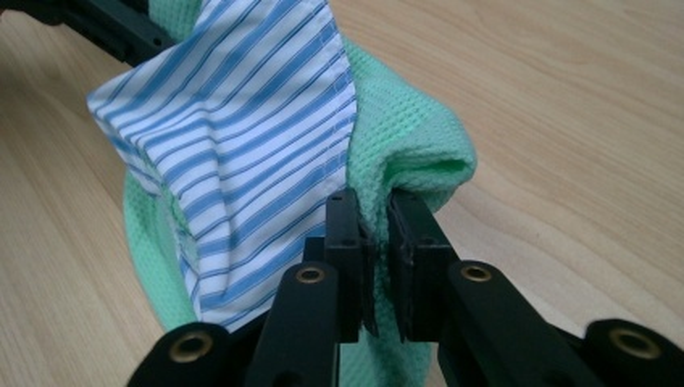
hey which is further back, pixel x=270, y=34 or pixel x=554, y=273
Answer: pixel x=554, y=273
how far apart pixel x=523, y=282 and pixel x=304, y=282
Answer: 0.112 m
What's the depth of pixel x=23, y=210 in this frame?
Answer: 0.171 m
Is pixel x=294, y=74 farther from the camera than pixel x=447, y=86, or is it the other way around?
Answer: pixel x=447, y=86
